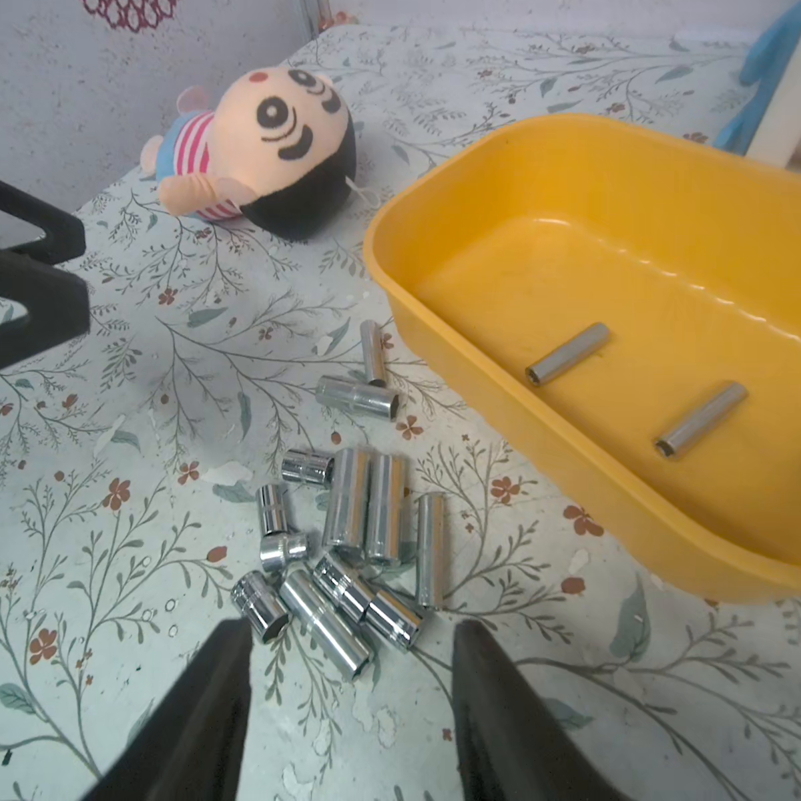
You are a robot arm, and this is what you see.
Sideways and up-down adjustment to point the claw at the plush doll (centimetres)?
6.4 left; 8.4 up

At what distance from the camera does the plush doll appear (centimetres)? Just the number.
30.6

